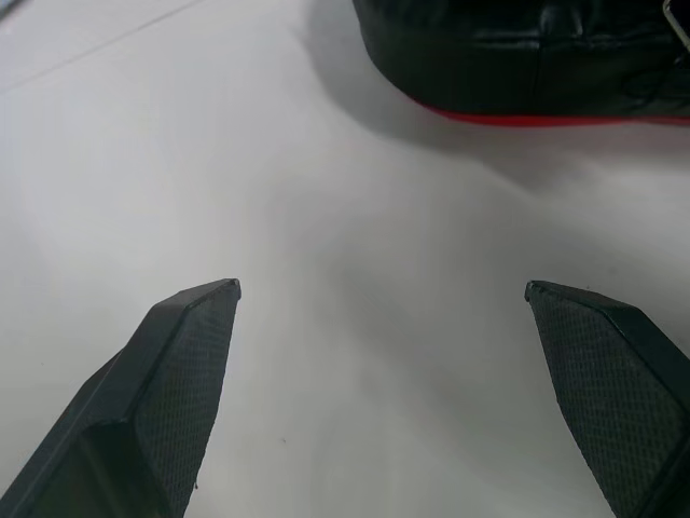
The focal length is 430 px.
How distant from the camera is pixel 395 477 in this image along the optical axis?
0.141 metres

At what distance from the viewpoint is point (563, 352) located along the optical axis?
85mm

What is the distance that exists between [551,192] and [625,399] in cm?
14.1

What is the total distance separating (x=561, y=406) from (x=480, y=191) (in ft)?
0.407

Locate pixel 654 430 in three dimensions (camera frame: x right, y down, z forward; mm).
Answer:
(44, 24, 60)

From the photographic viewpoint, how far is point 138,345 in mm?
66

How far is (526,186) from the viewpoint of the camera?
7.51 inches

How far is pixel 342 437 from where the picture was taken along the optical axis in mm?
149

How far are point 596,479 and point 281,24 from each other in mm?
272

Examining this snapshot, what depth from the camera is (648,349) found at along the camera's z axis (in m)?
0.065

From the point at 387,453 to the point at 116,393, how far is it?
0.110 metres

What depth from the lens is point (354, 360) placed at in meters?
0.162

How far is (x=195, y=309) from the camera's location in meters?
0.076

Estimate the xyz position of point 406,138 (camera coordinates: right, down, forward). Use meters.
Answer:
(0.030, -0.060, 0.210)

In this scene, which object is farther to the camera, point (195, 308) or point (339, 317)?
point (339, 317)

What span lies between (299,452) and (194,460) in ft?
0.254

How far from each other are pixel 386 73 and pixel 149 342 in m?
0.201

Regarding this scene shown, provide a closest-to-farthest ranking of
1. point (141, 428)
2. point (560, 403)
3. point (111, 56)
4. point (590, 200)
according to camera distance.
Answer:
point (141, 428)
point (560, 403)
point (590, 200)
point (111, 56)

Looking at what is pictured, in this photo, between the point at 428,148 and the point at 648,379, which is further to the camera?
the point at 428,148

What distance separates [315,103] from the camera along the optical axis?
0.227m

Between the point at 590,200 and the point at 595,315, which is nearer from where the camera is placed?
the point at 595,315

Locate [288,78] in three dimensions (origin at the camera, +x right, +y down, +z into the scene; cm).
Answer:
(-3.2, -10.2, 23.7)

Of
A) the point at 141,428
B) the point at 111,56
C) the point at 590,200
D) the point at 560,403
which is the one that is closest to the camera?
the point at 141,428
